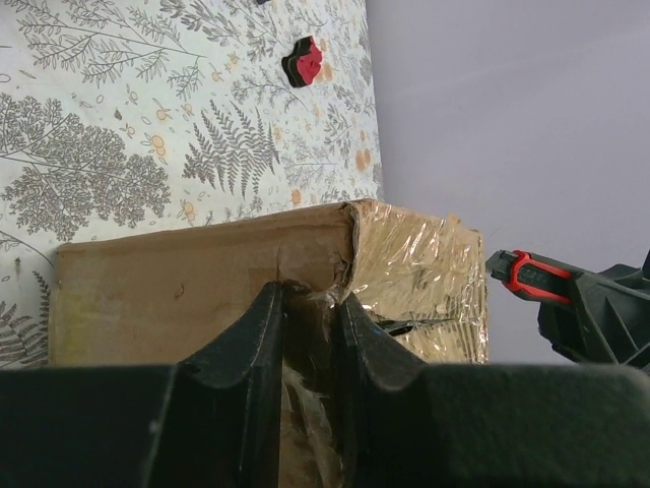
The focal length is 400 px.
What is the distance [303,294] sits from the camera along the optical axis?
5.53 inches

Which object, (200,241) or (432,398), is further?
(200,241)

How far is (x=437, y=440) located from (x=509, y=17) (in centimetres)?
86.8

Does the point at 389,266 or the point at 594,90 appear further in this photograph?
the point at 594,90

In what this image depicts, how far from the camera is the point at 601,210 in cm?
67.0

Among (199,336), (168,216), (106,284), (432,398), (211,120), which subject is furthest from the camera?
(211,120)

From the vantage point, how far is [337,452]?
12.1 centimetres

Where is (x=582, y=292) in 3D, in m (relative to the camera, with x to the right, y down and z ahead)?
(0.186, 0.031, 0.276)

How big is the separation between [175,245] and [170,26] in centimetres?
24.5

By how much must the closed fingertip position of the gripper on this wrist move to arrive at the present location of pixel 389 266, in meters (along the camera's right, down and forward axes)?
(0.029, -0.011, 0.005)

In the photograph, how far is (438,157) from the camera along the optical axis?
2.584ft

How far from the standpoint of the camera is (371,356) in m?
0.08

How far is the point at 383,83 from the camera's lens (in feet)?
2.70

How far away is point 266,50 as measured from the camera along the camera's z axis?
0.47 meters

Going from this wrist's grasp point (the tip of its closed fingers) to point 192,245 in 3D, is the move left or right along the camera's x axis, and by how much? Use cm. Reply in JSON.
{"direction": "left", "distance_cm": 5.8}

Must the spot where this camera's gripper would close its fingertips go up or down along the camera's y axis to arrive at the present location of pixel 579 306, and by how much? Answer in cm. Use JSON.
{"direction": "down", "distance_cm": 2.4}

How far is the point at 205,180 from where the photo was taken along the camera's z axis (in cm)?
36.8

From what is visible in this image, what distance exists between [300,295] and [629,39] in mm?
788

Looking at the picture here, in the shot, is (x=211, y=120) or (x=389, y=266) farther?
(x=211, y=120)

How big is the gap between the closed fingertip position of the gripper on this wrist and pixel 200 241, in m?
0.07

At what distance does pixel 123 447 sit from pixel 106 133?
0.30 metres

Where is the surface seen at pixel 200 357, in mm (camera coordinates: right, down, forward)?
(-24, 23, 82)

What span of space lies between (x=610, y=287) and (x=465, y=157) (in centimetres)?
52.5

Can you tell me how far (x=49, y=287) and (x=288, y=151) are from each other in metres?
0.32

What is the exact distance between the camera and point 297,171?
512 millimetres

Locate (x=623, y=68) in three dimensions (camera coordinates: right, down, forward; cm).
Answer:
(49.7, -29.0, 63.9)

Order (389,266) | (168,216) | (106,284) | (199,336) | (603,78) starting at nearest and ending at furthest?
(389,266)
(199,336)
(106,284)
(168,216)
(603,78)
